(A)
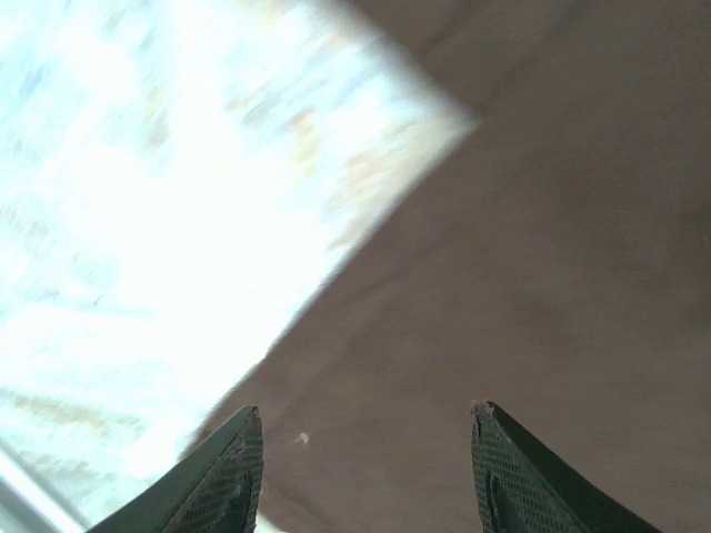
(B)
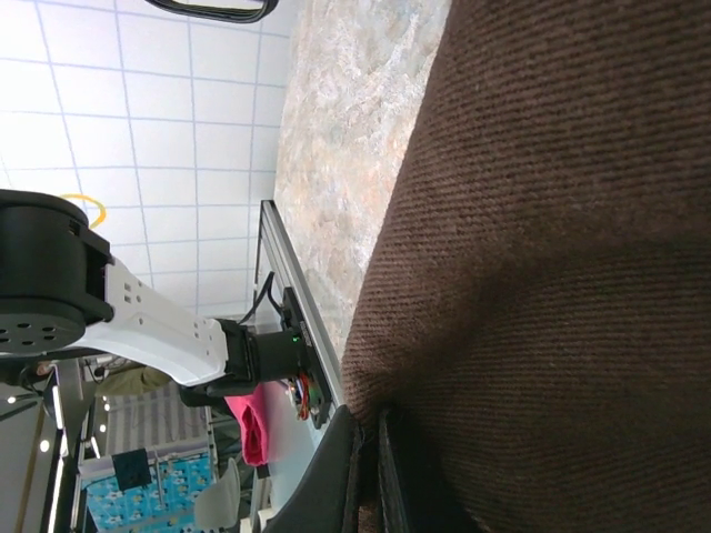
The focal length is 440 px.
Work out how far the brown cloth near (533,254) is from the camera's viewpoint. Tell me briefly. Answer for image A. 7.2 inches or so.
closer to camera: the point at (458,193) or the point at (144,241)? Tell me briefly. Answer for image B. That's the point at (458,193).
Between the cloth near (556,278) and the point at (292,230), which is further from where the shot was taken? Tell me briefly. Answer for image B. The point at (292,230) is farther.
